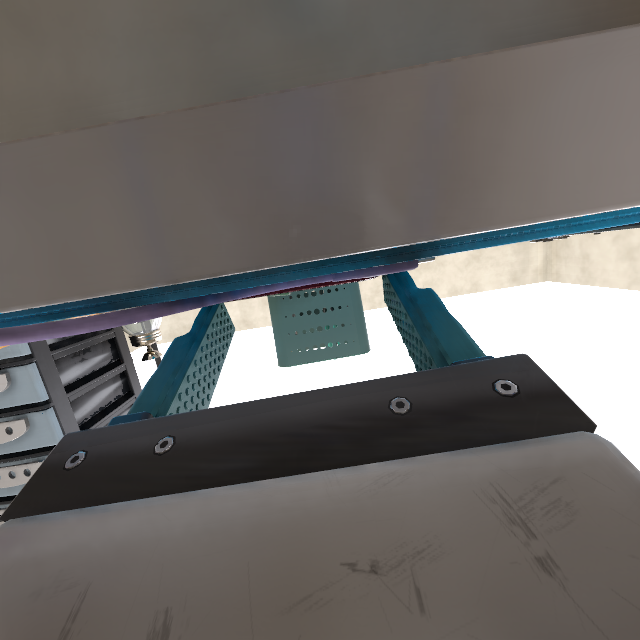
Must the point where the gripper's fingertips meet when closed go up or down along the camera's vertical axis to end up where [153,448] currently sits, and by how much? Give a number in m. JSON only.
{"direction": "down", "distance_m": 0.038}

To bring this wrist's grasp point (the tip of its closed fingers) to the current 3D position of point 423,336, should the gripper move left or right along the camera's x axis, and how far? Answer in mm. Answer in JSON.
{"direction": "right", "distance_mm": 42}

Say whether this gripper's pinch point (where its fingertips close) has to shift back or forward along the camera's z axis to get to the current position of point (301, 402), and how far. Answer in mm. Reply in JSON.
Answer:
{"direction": "back", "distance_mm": 88}

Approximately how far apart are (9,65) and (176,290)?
0.65 metres

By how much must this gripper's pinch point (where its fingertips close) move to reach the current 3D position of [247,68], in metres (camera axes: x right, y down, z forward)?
(-0.098, -0.358, 0.275)

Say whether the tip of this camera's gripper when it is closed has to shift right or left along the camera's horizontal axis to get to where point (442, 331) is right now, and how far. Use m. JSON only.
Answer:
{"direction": "right", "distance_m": 0.047}

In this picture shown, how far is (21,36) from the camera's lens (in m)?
0.42

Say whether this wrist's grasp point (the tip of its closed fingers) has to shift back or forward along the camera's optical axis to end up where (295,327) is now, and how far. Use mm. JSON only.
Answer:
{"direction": "forward", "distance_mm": 252}

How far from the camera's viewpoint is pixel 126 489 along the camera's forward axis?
56 mm

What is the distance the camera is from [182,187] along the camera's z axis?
39 mm

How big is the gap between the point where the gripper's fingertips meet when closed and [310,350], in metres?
0.26

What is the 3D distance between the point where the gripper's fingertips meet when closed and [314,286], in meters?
0.04

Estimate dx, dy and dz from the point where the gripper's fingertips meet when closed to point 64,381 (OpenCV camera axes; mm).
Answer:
(-298, 84, 197)

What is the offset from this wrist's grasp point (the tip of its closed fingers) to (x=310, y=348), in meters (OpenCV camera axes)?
(-0.005, 0.051, 0.258)

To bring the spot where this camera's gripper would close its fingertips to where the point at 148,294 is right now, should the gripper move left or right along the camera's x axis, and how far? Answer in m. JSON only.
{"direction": "left", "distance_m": 0.042}

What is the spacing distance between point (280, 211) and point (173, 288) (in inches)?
2.33

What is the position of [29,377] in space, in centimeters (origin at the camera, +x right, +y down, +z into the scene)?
(-30.8, 6.1, 30.9)

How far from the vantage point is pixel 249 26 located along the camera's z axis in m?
0.42

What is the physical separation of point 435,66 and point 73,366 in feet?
1.54

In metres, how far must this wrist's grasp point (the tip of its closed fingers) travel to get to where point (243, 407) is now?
0.09
